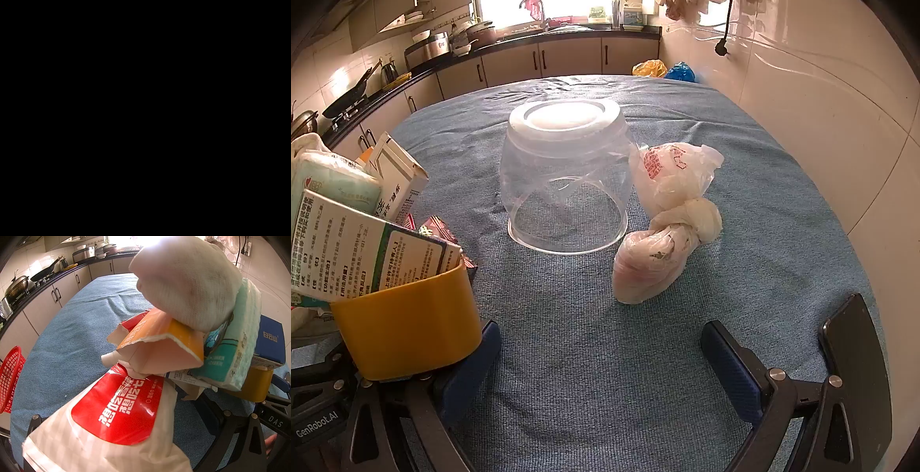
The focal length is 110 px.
Q: Could you tell me how far apart the surface at (65, 348) and the surface at (58, 298) really are?
A: About 103.1 cm
Q: Is the surface at (77, 317) less than 11 cm from the camera? Reply YES or NO.
A: NO
Q: I'd like the distance from the camera to the surface at (58, 298).
A: About 70.1 cm
Q: For this image, determine the depth of the surface at (65, 348).
A: About 14.6 cm
Q: The surface at (94, 379) vs the surface at (100, 341), which is nearer the lens?
A: The surface at (94, 379)
Q: Can you tell how far the surface at (198, 442) is from the camera?
A: About 7.6 cm
